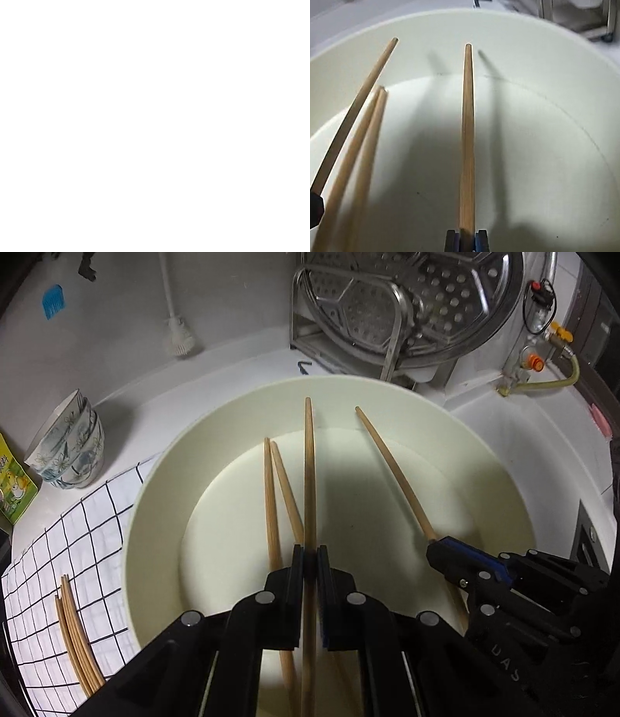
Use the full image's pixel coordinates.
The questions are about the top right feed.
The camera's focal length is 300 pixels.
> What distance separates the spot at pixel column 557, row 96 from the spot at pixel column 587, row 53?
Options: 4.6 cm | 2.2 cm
4.6 cm
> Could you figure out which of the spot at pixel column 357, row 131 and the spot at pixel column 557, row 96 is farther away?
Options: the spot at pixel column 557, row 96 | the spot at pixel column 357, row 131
the spot at pixel column 357, row 131
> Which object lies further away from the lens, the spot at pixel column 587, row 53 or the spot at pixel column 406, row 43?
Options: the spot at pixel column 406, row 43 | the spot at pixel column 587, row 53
the spot at pixel column 406, row 43
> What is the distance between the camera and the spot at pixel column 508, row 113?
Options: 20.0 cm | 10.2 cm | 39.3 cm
20.0 cm
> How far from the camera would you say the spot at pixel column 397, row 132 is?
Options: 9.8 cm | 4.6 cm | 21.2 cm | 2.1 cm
21.2 cm
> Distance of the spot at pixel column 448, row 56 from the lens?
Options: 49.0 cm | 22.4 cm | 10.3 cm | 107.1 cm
22.4 cm
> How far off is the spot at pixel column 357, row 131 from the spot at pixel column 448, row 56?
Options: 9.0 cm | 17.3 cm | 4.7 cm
9.0 cm
